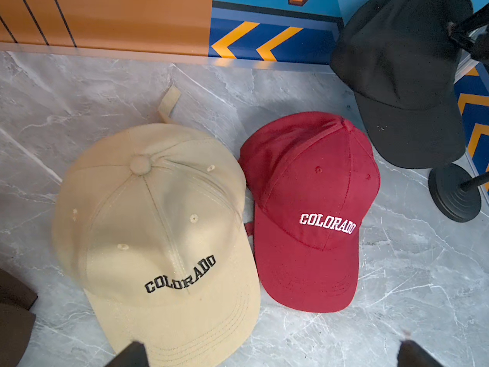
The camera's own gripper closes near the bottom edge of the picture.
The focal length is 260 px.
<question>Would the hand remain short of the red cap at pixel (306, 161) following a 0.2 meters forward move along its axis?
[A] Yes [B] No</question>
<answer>A</answer>
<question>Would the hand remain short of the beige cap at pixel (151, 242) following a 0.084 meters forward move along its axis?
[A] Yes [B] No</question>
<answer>A</answer>
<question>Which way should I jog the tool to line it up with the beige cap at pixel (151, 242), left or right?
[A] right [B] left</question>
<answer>B</answer>
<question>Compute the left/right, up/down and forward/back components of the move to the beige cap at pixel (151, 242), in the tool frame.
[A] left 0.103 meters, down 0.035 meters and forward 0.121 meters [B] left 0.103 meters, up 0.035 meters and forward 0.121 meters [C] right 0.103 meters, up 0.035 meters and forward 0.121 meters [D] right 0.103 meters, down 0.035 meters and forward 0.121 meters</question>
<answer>A</answer>
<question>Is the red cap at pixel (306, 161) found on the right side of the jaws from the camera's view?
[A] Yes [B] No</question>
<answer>A</answer>
